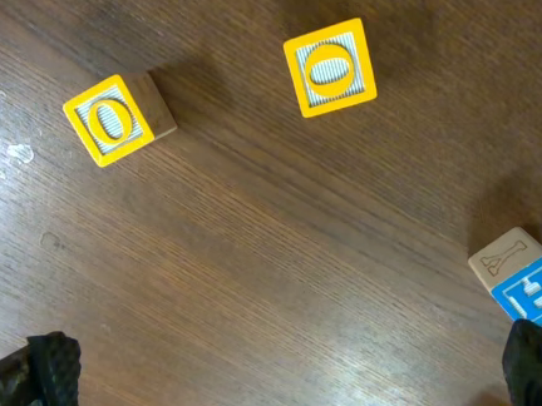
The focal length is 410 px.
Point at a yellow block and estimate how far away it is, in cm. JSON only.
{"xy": [326, 50], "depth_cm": 15.3}
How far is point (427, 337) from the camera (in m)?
0.23
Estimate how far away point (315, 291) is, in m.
0.22
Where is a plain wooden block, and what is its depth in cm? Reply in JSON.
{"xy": [520, 271], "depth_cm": 17.7}
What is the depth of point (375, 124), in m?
0.19
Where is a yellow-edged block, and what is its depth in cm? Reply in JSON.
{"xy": [118, 114], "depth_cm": 16.9}
